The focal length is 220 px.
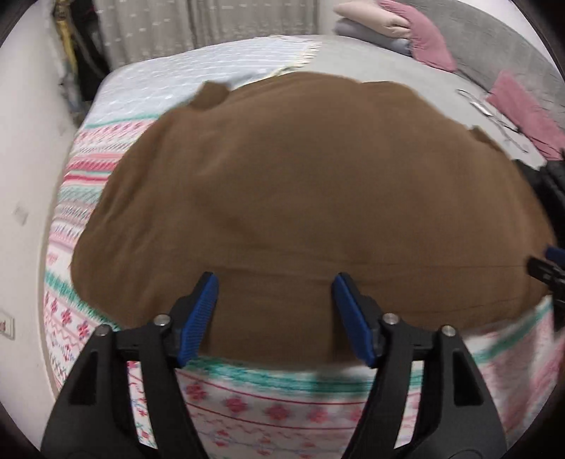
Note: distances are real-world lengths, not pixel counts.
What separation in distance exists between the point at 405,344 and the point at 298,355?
0.06 m

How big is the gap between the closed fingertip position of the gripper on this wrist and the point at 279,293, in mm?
20

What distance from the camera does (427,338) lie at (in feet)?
0.20

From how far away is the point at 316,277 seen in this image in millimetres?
114

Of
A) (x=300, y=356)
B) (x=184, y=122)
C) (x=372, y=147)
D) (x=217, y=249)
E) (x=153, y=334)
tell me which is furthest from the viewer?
(x=184, y=122)

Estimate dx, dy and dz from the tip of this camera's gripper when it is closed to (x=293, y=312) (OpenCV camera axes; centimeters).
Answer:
(1.0, 1.2, -2.4)

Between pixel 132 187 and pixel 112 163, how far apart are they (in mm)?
146

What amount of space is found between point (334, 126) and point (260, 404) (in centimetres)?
20.9

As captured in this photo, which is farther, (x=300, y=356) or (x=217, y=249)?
(x=217, y=249)

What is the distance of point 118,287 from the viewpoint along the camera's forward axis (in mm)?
112

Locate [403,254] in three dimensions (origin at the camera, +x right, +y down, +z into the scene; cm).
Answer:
(7.9, 1.9, 11.4)

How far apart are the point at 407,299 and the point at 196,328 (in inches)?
4.42

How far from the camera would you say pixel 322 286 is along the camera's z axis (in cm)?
11.2

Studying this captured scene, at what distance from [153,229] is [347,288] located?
0.12 meters

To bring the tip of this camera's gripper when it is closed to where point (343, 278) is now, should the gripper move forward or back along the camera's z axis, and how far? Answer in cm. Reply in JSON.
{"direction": "back", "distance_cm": 2.8}

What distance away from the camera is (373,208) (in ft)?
0.42

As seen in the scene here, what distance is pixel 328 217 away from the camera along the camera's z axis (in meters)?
0.13

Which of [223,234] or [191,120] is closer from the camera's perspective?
[223,234]

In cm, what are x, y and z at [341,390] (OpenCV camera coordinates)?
(4.0, 10.0, 9.5)

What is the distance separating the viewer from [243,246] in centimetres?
12.3

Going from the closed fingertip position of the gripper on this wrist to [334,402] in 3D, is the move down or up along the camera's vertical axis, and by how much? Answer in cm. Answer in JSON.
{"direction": "down", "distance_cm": 7.2}

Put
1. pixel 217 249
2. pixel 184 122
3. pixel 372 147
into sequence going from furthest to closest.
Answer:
pixel 184 122, pixel 372 147, pixel 217 249

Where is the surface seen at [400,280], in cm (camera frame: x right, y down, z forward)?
(7.4, 3.4, 10.8)

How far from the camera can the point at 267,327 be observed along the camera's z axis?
0.10 meters

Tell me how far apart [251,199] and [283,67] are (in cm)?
46.6

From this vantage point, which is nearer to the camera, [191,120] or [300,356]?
[300,356]

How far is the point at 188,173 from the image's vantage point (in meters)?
0.15
